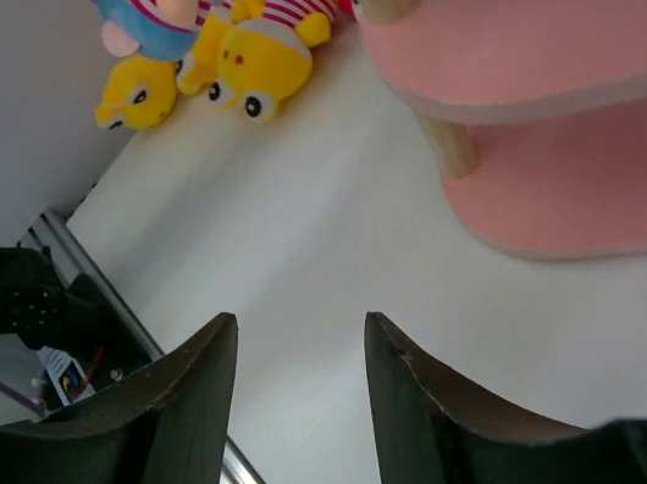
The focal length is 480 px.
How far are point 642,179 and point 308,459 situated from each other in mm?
320

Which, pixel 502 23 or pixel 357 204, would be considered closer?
pixel 502 23

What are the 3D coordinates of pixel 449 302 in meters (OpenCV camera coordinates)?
(0.100, 0.048, 0.378)

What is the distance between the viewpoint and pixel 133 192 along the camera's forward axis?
0.66m

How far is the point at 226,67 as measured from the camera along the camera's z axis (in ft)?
1.79

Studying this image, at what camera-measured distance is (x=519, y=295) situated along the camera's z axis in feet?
1.17

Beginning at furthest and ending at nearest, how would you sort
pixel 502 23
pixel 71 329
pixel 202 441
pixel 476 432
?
pixel 71 329 > pixel 502 23 > pixel 202 441 > pixel 476 432

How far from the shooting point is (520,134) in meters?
0.38

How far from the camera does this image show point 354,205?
0.47 metres

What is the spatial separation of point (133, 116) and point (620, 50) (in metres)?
0.61

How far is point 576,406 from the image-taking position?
308 mm

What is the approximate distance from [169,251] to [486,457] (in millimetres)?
559

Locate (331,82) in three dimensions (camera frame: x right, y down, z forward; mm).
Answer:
(9, -185, 560)

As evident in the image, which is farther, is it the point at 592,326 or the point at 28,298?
the point at 28,298

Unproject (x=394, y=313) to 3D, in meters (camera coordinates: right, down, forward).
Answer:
(0.059, 0.060, 0.397)

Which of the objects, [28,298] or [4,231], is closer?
[28,298]

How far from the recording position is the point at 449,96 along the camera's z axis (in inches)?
8.73

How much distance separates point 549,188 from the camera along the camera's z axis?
355 mm

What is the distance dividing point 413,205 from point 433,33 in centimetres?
20.7

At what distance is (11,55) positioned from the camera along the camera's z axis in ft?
2.11

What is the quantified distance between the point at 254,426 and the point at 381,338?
0.34 m

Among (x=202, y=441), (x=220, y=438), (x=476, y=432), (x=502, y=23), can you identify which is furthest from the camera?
(x=502, y=23)

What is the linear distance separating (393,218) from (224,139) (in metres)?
0.28
